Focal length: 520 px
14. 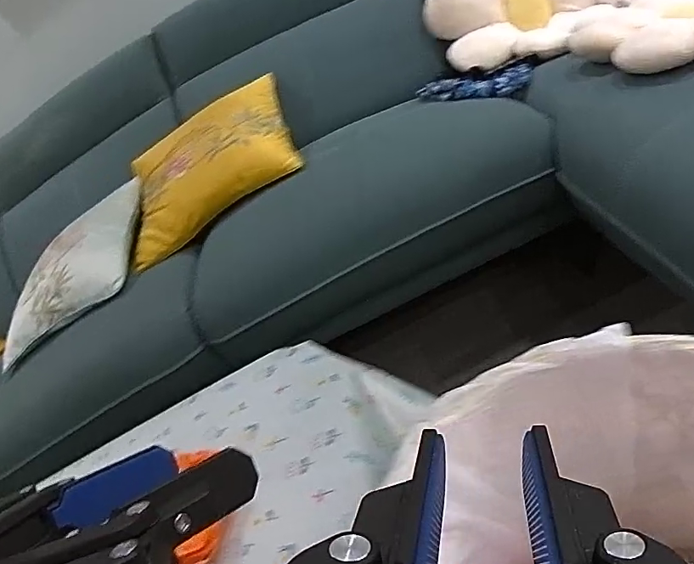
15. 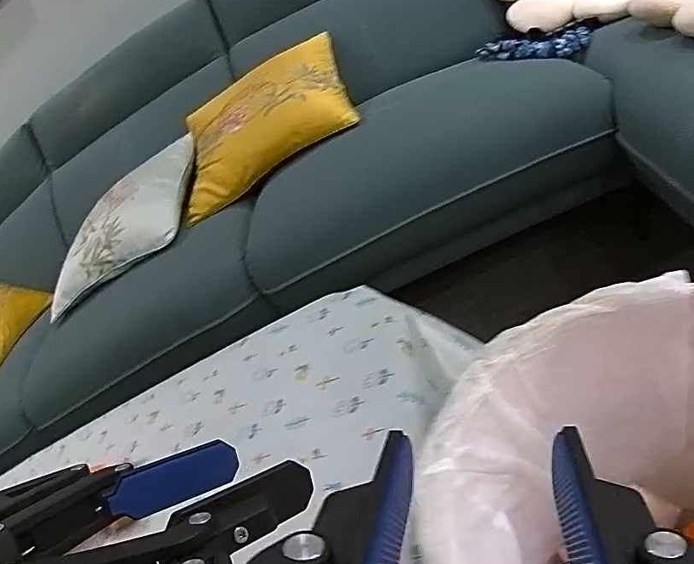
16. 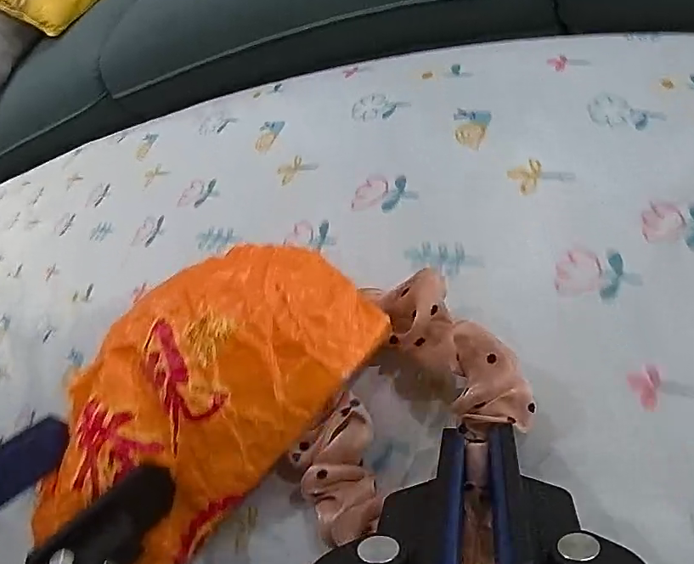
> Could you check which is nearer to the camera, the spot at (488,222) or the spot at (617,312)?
spot at (617,312)
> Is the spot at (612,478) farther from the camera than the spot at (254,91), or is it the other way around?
spot at (254,91)
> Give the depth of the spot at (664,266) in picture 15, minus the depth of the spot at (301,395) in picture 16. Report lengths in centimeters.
77.4
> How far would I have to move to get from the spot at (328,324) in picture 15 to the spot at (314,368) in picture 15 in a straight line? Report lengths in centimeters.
5.4
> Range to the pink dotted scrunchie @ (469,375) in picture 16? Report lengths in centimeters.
12.1
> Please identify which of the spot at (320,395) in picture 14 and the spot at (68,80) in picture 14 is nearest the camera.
spot at (320,395) in picture 14
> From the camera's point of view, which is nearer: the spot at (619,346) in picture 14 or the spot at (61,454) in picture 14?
spot at (619,346) in picture 14
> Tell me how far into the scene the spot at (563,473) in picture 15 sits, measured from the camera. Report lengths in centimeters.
9.9
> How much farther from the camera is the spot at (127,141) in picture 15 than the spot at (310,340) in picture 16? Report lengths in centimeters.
130.7
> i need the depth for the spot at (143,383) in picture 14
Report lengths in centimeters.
92.0
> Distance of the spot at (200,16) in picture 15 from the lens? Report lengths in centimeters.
135.5
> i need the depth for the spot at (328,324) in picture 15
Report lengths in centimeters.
48.1
